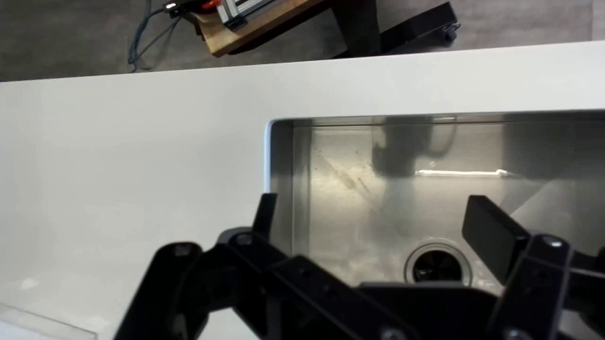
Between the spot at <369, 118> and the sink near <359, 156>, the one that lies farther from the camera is the sink near <359, 156>.
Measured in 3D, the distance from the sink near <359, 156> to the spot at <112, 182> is 45.0cm.
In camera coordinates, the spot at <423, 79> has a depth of 48.0cm.
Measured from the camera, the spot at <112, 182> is 62.2cm away.
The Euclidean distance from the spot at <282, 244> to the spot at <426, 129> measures 33.1cm.
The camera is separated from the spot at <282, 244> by 64.6cm.
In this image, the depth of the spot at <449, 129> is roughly 58.7cm.
